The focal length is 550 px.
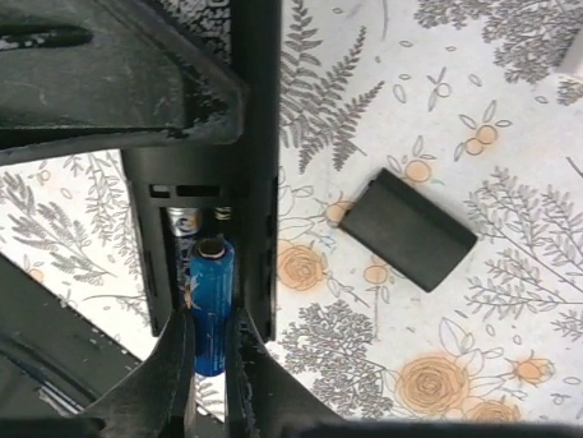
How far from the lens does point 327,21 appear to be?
286 mm

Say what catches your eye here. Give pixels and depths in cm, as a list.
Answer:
- blue battery (209, 300): 13.1 cm

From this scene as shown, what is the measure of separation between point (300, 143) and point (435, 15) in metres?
0.088

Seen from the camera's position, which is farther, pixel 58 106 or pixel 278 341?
pixel 278 341

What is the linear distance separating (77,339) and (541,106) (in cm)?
29.6

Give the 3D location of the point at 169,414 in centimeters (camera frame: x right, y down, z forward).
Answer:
(-1.7, 2.8, 7.5)

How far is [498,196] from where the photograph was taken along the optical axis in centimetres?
30.4

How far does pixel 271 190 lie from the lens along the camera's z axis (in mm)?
142

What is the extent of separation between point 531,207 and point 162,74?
245 mm

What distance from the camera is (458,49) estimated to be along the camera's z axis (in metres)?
0.287

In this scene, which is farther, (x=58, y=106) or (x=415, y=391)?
(x=415, y=391)

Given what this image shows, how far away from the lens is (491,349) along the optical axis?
326 millimetres

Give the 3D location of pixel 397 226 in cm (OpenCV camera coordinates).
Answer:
(5.5, 0.5, 30.4)

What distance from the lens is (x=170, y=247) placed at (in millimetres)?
147

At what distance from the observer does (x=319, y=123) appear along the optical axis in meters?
0.299

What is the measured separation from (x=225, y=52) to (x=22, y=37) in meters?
0.040

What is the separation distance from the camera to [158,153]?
0.430ft

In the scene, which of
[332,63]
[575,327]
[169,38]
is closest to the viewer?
[169,38]
